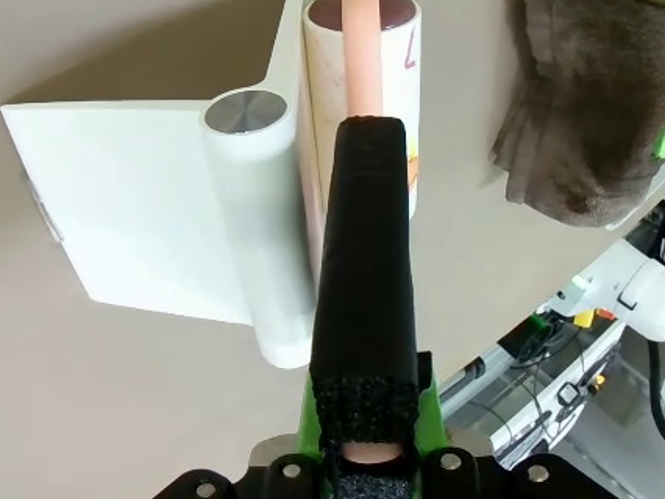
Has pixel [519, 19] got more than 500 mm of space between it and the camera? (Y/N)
N
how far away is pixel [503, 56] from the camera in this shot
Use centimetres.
The depth is 32.9 cm.
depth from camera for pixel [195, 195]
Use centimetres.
It's roughly 17.9 cm from the lens.
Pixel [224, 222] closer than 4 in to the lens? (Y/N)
N
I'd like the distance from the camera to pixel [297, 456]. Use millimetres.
About 105 mm from the camera.
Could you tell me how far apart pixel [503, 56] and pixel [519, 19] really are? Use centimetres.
About 2.6 cm.
